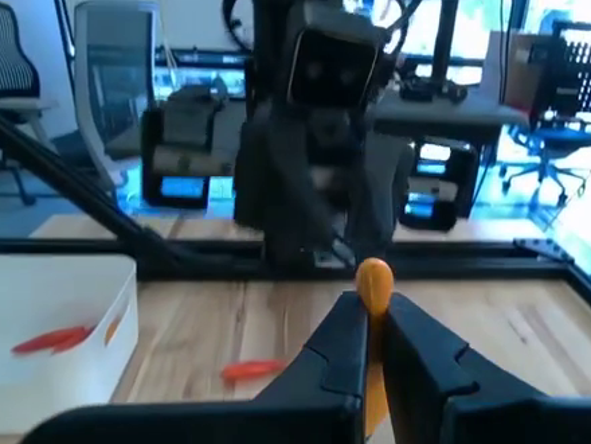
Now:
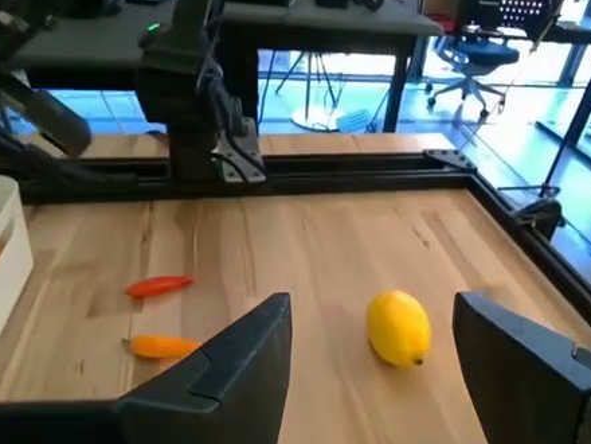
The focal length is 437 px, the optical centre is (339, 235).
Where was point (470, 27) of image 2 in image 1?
[548, 114]
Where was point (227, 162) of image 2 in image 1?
[318, 247]
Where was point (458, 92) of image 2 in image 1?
[534, 175]
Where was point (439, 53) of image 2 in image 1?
[514, 137]
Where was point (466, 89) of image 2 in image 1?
[543, 173]
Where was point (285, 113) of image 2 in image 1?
hidden
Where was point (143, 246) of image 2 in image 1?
[236, 328]
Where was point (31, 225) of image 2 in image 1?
[139, 303]
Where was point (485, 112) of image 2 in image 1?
[564, 196]
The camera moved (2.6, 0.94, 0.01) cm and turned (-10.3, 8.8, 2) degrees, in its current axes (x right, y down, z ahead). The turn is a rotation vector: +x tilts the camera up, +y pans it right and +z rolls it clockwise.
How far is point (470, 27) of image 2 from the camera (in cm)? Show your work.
Same point in image 1: (548, 114)
Lens distortion: small
Corrected for the turn = (548, 114) rotated by (10.3, -8.8, -2) degrees = (476, 28)
Shift in x = 476 − 470 = 6 px, too small to triangulate
Depth ≈ 209.0 cm
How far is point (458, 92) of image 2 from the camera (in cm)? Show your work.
Same point in image 1: (534, 175)
Lens distortion: small
Corrected for the turn = (534, 175) rotated by (10.3, -8.8, -2) degrees = (461, 92)
Shift in x = 461 − 458 = 3 px, too small to triangulate
Depth ≈ 366.0 cm
